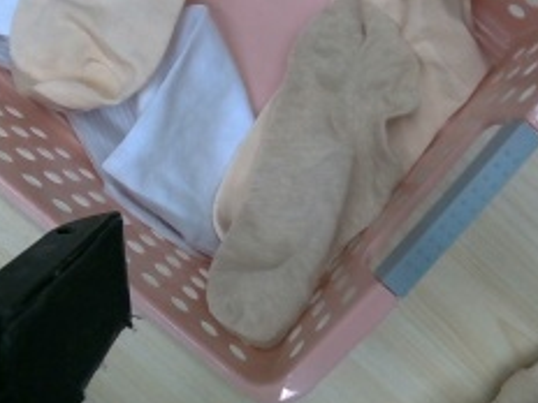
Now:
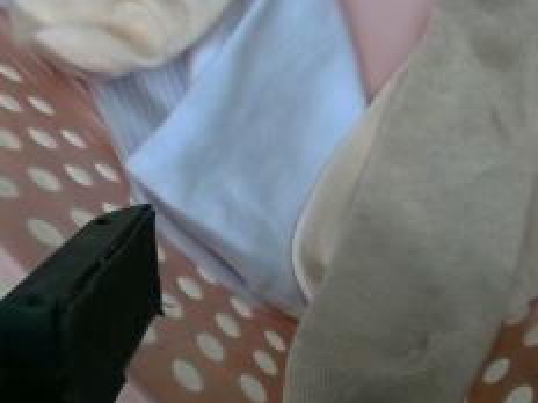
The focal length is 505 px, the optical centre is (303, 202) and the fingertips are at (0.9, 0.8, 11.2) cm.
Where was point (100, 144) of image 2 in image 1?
[78, 155]
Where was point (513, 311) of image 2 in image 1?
[349, 239]
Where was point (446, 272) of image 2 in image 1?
[303, 217]
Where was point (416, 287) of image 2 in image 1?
[286, 227]
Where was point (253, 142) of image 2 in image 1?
[182, 147]
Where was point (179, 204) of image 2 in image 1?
[137, 189]
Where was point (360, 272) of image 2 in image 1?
[253, 222]
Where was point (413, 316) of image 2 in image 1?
[283, 244]
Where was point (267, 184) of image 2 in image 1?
[193, 173]
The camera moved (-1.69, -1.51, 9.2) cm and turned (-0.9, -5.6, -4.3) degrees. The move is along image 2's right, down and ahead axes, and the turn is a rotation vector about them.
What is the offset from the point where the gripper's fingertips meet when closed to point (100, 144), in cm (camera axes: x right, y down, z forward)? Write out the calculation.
Match in image 1: (78, 155)
Lens distortion: small
Corrected for the turn = (78, 155) rotated by (0.9, 5.6, 4.3) degrees = (139, 135)
Disparity in x = 139 − 100 = 39 px
Pixels from centre = 139 − 303 = -164 px
Depth = (focal length × move right − pixels from centre × move ahead) / disparity = (505 × (-1.69) − (-164) × 9.2) / 39 = (-853.45 − (-1508.8)) / 39 = 655.35 / 39 = 16.8 cm
Right of the camera = (x − centre x) × depth / focal length = (100 − 303) × 16.8 / 505 = -6.8 cm
Down from the camera = (y − centre y) × depth / focal length = (144 − 202) × 16.8 / 505 = -1.9 cm
From the fingertips = (right, down, depth) − fingertips = (-6.8, -1.9, 16.8) − (0.9, 0.8, 11.2) = (-7.7, -2.7, 5.6) cm
Would the fingertips close on that exact spot? no
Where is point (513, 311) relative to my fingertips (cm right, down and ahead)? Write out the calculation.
Match in image 1: (349, 239)
Lens distortion: small
Corrected for the turn = (349, 239) rotated by (0.9, 5.6, 4.3) degrees = (397, 237)
Disparity in x = 397 − 513 = -116 px
Pixels from centre = 397 − 303 = 94 px
Depth = (focal length × move right − pixels from centre × move ahead) / disparity = (505 × (-1.69) − 94 × 9.2) / (-116) = (-853.45 − 864.8) / (-116) = -1718.25 / (-116) = 14.8 cm
Right of the camera = (x − centre x) × depth / focal length = (513 − 303) × 14.8 / 505 = 6.2 cm
Down from the camera = (y − centre y) × depth / focal length = (311 − 202) × 14.8 / 505 = 3.2 cm
From the fingertips = (right, down, depth) − fingertips = (6.2, 3.2, 14.8) − (0.9, 0.8, 11.2) = (5.3, 2.4, 3.6) cm
Would the fingertips close on that exact spot? no
